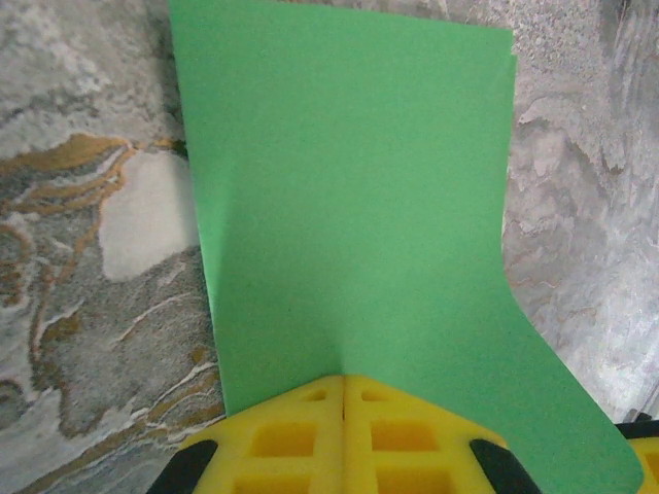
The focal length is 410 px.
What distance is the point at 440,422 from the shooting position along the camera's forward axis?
68 mm

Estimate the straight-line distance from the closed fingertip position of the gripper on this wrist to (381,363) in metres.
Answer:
0.014

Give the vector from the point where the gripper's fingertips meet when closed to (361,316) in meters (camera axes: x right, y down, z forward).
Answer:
(0.005, -0.020, -0.002)

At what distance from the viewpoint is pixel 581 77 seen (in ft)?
0.482

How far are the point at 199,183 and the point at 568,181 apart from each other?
0.151 meters

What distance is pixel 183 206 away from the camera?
0.202ft

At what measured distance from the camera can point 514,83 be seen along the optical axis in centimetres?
11.7

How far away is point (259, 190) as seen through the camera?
2.67 inches

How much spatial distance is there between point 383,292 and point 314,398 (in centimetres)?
2.8

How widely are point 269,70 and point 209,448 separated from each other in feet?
0.195

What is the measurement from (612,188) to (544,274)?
0.075 m

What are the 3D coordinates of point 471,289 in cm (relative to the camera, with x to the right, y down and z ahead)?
(4.0, 1.2, 11.9)

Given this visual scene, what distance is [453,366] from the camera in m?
0.116

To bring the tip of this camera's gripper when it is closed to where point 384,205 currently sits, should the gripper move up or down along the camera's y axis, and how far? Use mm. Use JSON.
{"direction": "up", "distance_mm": 44}

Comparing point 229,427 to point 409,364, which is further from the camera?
point 409,364

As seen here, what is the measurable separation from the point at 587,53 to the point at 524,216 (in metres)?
0.066

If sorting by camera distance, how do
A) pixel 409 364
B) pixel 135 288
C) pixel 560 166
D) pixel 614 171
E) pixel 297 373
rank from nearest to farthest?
1. pixel 135 288
2. pixel 297 373
3. pixel 409 364
4. pixel 560 166
5. pixel 614 171

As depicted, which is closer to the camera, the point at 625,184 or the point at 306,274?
the point at 306,274

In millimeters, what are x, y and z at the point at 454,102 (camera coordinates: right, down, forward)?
(28, -34, 94)

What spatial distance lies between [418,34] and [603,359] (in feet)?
0.880

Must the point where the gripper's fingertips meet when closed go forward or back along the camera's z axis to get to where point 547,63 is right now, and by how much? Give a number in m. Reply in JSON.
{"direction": "forward", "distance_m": 0.035}

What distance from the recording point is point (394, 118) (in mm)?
83

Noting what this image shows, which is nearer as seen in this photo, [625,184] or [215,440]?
[215,440]

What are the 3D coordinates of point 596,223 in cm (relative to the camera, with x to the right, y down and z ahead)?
(12.7, -1.2, 19.5)

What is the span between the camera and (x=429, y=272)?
0.340ft

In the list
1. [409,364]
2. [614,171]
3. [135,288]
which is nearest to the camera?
[135,288]

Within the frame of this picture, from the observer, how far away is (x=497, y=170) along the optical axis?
0.114 metres
